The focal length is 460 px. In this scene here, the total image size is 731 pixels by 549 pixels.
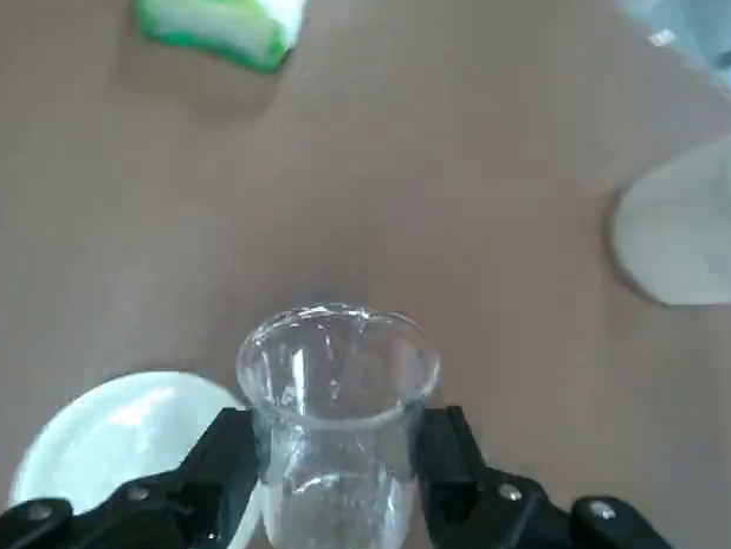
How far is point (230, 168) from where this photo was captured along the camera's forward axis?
0.333 meters

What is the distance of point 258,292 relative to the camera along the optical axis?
12.69 inches

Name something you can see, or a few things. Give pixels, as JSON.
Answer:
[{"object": "measuring cup", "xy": [336, 415]}]

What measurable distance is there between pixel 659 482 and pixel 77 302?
50.0cm

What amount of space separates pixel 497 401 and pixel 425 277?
0.118 metres

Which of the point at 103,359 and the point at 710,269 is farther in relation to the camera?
the point at 710,269

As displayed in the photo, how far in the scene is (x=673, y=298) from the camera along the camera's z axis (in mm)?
431

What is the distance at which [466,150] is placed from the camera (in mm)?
410

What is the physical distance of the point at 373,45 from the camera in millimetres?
398

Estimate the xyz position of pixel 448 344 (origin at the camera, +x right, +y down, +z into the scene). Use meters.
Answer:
(0.067, 0.056, 0.366)

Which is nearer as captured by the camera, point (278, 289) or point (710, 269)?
point (278, 289)

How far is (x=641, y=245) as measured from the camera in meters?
0.411

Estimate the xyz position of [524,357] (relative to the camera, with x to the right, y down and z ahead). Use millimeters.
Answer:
(136, 71, 389)

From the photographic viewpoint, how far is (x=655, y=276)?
0.416 meters

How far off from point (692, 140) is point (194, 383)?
59.6 centimetres

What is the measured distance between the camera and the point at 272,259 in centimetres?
33.1

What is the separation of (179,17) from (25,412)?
26.8cm

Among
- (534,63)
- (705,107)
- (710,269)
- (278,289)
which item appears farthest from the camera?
(705,107)
